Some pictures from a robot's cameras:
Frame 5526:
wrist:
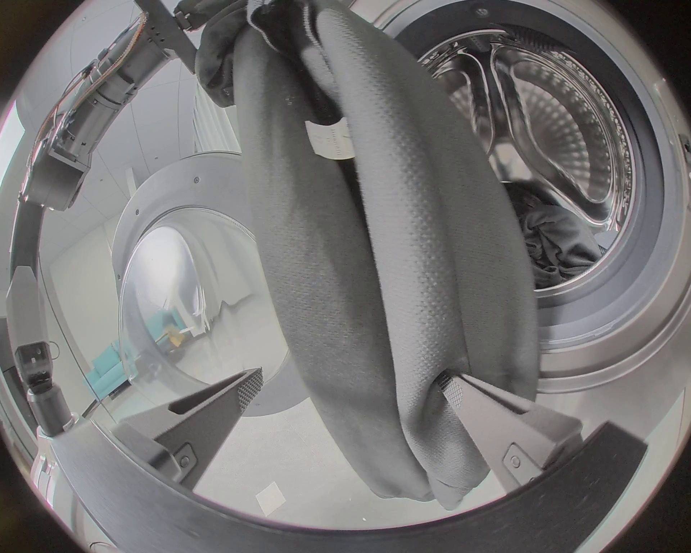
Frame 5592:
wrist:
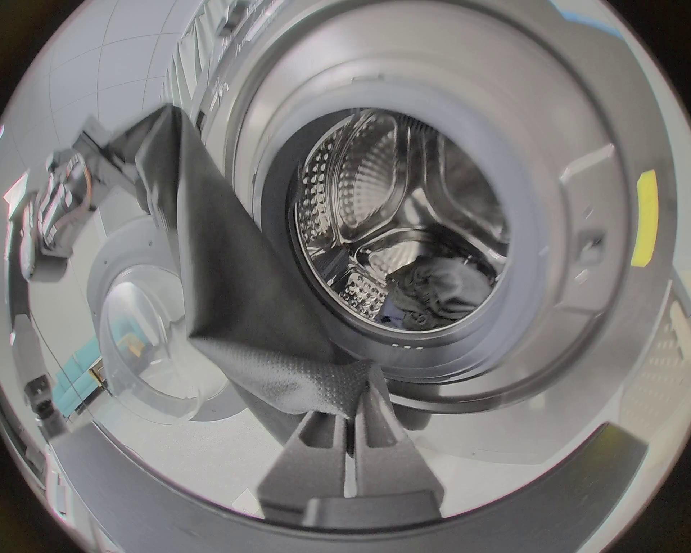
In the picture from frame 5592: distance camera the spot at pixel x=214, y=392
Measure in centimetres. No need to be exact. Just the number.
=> 30
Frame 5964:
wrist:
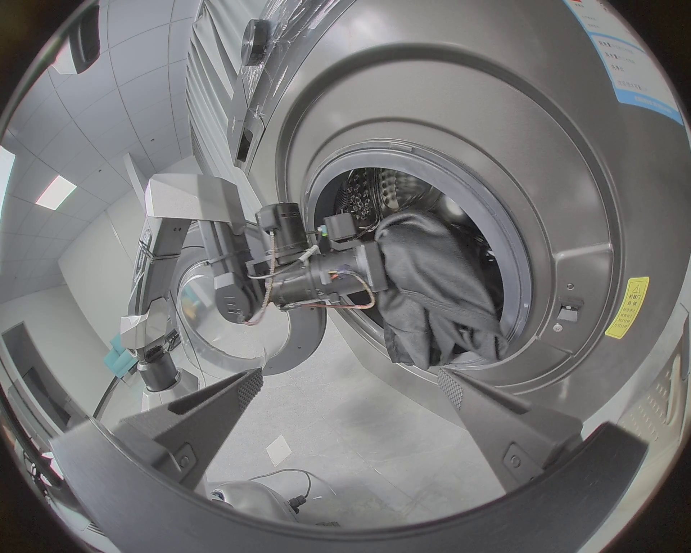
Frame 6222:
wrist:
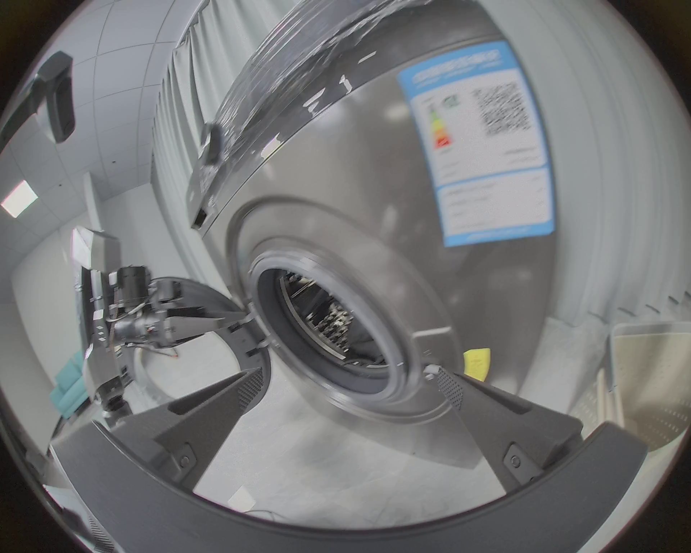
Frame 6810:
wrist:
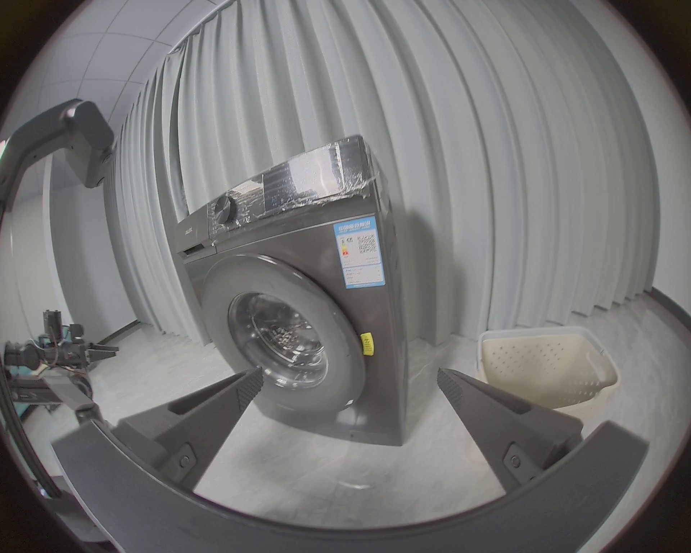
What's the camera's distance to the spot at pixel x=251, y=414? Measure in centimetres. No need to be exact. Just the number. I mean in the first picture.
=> 28
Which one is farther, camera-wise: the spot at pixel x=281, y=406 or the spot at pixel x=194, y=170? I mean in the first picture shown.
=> spot at pixel x=281, y=406
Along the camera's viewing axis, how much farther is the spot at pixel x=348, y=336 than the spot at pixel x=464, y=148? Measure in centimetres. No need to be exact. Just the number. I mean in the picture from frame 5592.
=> 22
